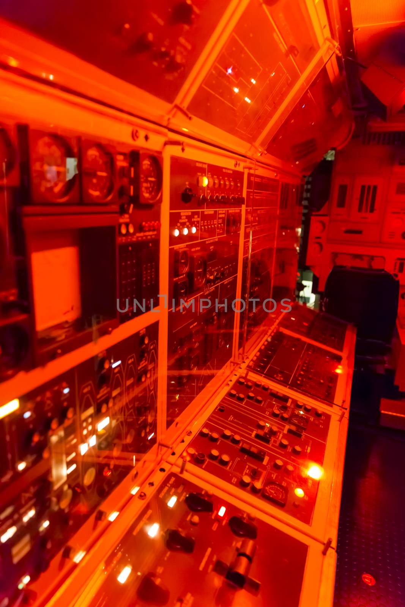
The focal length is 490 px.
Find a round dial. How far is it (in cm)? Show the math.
Pixel: (53, 168)
Edges: (51, 135), (55, 202)
Size in pixels = √((55 − 51)² + (202 − 135)²) = 67 px
Physical size ≈ 7.5 cm
Distance = focal length × physical size / size in pixels = 490 × 7.5 / 67 = 54.9 cm
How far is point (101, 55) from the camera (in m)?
0.58
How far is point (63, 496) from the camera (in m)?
0.63
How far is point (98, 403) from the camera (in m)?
0.67
